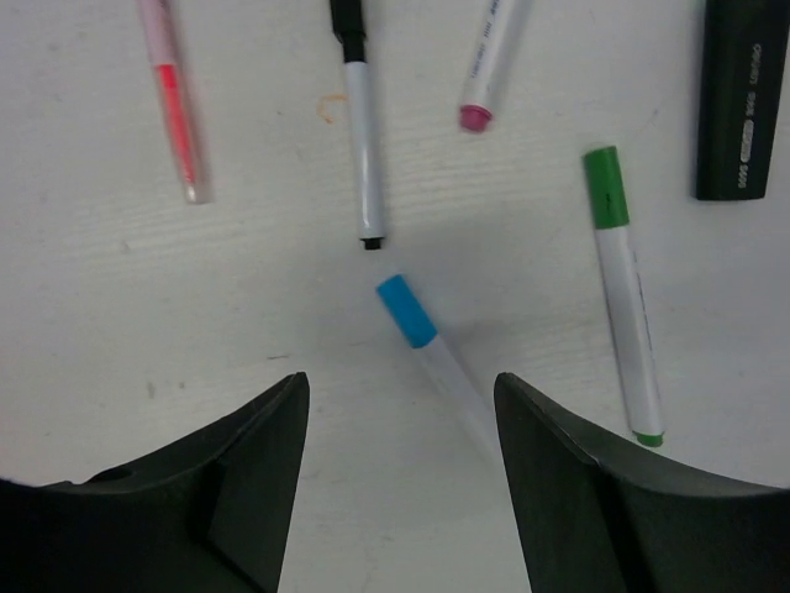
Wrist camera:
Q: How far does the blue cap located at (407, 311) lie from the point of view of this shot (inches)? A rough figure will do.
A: 8
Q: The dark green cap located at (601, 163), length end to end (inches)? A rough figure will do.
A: 1
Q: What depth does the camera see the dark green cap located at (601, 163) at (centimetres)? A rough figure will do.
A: 18
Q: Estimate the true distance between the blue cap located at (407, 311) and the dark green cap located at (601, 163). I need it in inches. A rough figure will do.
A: 4
